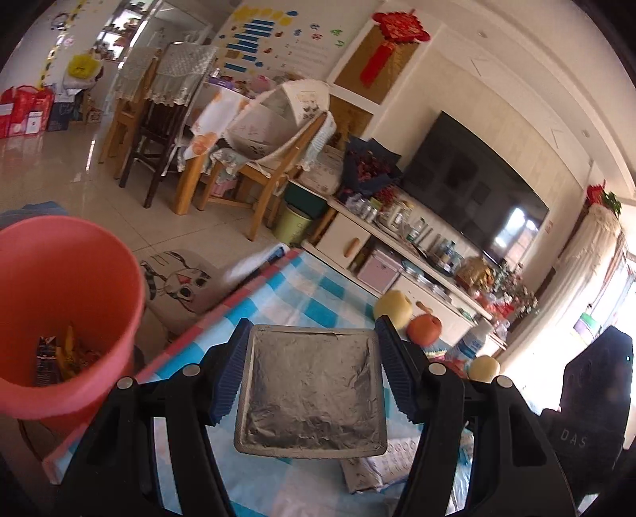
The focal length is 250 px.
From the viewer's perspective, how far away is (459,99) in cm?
131.4

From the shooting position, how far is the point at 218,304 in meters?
0.348

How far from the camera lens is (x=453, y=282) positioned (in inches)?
59.03

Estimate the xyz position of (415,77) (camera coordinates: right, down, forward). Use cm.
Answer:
(77.9, -139.3, 135.7)

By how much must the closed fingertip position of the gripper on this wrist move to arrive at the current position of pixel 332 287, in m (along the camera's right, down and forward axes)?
(0.039, 0.023, 0.370)

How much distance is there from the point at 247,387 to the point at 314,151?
4.842ft

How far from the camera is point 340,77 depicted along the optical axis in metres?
1.495

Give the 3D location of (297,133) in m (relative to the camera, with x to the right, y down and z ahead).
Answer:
(-0.094, -0.697, 1.216)

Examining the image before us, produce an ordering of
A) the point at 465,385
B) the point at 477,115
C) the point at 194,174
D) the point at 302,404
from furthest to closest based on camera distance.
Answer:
the point at 477,115, the point at 194,174, the point at 302,404, the point at 465,385

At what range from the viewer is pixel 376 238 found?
154.7 centimetres

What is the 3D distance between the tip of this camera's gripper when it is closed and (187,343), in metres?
0.154

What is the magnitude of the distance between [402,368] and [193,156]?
1382 millimetres

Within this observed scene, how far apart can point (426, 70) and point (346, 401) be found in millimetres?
2137

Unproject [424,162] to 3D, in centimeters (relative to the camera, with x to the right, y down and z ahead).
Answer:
(78.0, -68.7, 149.7)

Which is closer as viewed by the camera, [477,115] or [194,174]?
[194,174]

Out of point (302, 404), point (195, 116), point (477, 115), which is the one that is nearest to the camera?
point (302, 404)

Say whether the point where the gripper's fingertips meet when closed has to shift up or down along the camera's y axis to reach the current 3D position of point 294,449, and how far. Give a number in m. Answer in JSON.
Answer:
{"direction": "down", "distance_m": 0.036}

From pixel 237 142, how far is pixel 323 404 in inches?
59.54

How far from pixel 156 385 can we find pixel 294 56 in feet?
7.572

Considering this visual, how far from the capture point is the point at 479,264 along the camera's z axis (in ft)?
5.145

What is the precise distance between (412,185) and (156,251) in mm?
1615

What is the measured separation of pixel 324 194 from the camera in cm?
157.8

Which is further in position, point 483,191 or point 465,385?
point 483,191

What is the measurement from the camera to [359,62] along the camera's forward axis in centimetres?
141.5

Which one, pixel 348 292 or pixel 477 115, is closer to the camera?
pixel 348 292

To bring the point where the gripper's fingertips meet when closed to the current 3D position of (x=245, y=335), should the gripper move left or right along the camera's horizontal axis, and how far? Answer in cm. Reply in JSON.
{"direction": "left", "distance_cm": 3.0}

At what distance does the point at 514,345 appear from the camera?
135.5 cm
